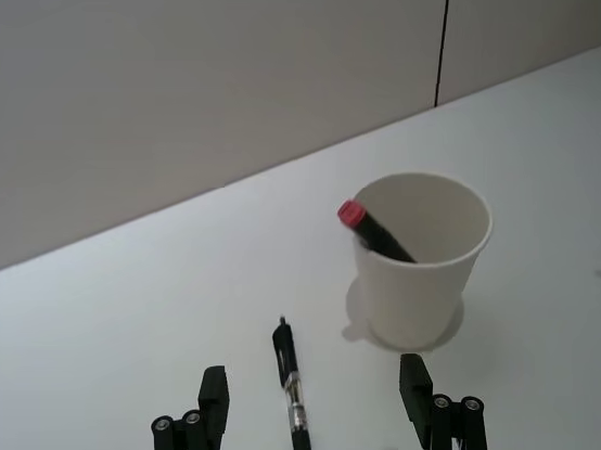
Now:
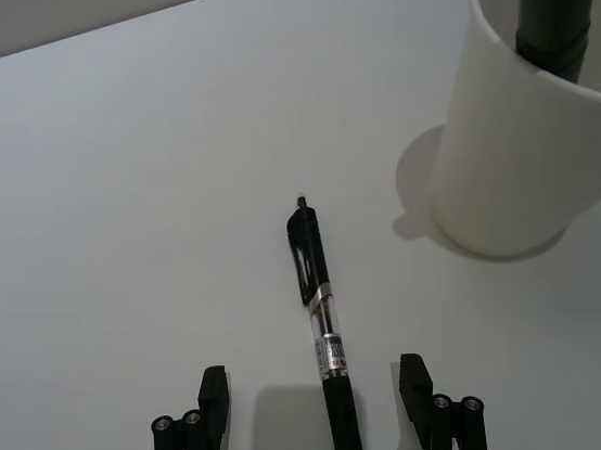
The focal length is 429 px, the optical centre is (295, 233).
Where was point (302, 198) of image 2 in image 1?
[282, 318]
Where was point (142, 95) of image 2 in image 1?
[182, 255]
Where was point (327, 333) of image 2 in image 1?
[294, 403]
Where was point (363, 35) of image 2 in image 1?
[329, 204]
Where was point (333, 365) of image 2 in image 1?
[297, 423]
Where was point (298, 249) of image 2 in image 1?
[279, 351]
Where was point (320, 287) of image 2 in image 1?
[291, 374]
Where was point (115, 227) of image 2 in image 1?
[164, 343]
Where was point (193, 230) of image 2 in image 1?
[213, 342]
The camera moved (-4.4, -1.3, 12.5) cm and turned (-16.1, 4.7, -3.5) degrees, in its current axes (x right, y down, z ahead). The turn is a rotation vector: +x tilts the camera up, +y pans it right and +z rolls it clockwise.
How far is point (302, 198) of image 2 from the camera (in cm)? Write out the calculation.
Match in image 1: (282, 318)
Lens distortion: small
With the camera's turn undone = (282, 318) rotated by (16.1, -4.7, 3.5) degrees = (245, 194)
Parallax in x = 245 - 302 = -57 px
Pixels from centre = 245 - 295 = -50 px
Depth = (focal length * move right - pixels from centre * move ahead) / parallax = (429 * (-4.4) - (-50) * 12.5) / (-57) = (-1887.6 - (-625)) / (-57) = -1262.6 / (-57) = 22.2 cm
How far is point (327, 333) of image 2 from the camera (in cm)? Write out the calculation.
Match in image 1: (294, 403)
Lens distortion: small
With the camera's turn undone = (294, 403) rotated by (16.1, -4.7, 3.5) degrees = (254, 273)
Parallax in x = 254 - 327 = -73 px
Pixels from centre = 254 - 295 = -41 px
Depth = (focal length * move right - pixels from centre * move ahead) / parallax = (429 * (-4.4) - (-41) * 12.5) / (-73) = (-1887.6 - (-512.5)) / (-73) = -1375.1 / (-73) = 18.8 cm
